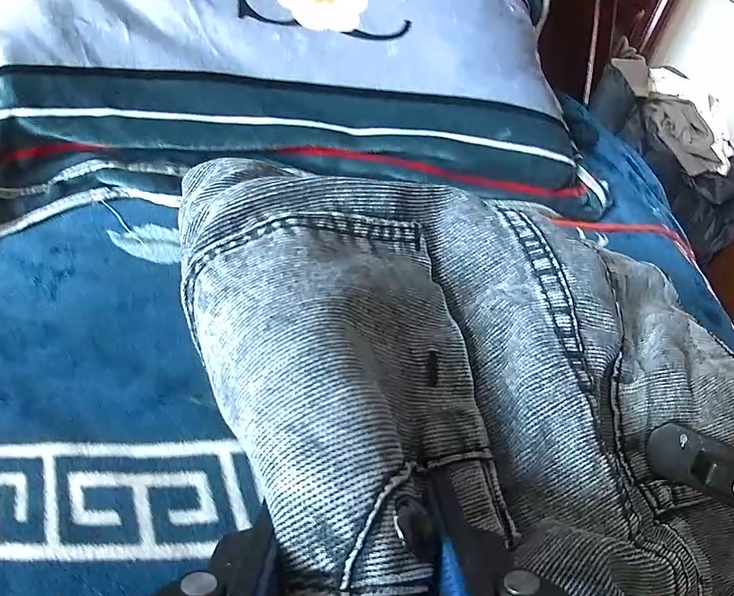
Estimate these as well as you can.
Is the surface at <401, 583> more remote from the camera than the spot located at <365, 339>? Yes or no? no
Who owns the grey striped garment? I can't tell who owns it from the photo.
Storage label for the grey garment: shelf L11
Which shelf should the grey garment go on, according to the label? Shelf L11
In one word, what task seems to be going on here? Folding
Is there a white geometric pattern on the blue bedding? Yes, a white geometric pattern runs across the blue bedding.
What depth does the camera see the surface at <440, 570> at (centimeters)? about 8 centimetres
